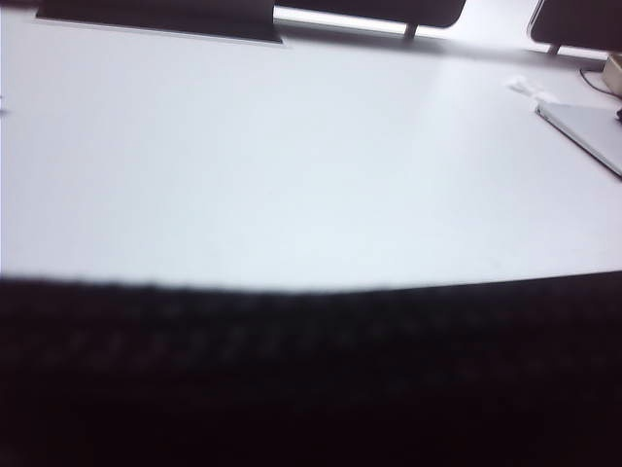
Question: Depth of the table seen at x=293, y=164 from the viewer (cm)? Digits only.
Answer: 49.4

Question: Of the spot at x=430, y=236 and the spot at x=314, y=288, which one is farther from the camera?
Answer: spot at x=430, y=236

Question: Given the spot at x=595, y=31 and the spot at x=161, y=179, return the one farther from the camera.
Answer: spot at x=595, y=31

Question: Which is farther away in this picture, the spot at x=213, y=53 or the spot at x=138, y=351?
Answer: spot at x=213, y=53

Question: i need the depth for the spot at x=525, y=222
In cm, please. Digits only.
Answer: 49.4

